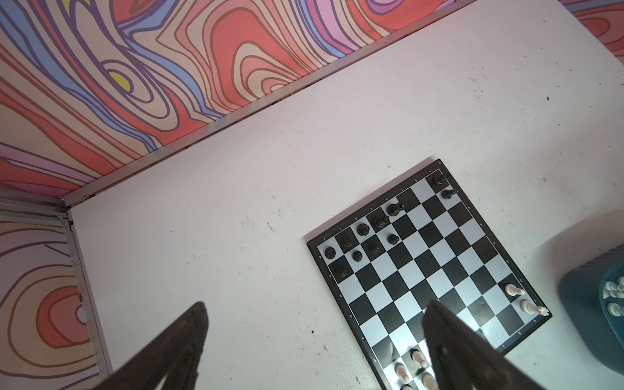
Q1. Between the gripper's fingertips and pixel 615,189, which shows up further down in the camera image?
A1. In the camera image, the gripper's fingertips appear further down.

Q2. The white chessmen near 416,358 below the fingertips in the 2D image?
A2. Yes.

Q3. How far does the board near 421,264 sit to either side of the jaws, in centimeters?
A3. About 18.0 cm right, I think.

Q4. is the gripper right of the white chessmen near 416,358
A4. No.

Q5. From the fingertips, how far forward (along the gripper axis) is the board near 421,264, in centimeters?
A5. Approximately 20.5 cm.

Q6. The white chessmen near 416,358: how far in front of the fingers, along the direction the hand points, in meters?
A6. 0.121 m more.

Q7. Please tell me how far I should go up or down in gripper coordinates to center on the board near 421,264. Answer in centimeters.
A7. It's 17.1 cm down in the gripper's frame.

